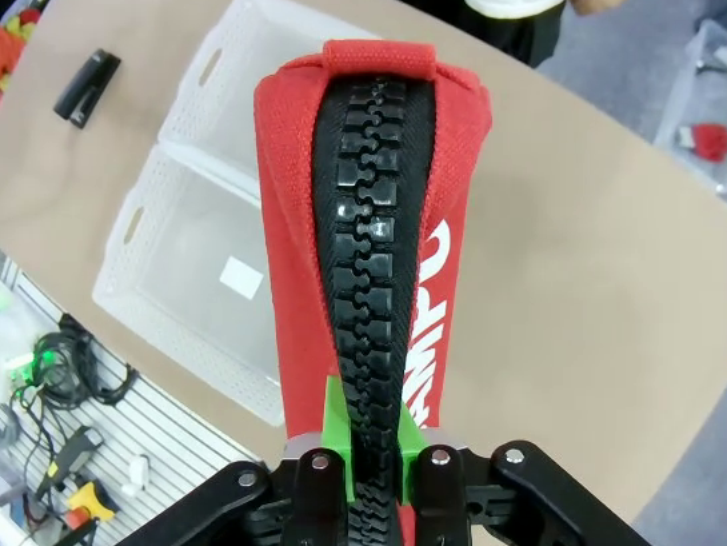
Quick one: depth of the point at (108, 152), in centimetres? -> 60.8 cm.
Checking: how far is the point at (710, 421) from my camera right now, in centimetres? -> 138.4 cm.
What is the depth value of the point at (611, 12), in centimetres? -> 128.0 cm.
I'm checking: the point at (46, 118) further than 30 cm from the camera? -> Yes.
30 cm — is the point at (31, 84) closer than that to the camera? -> No.
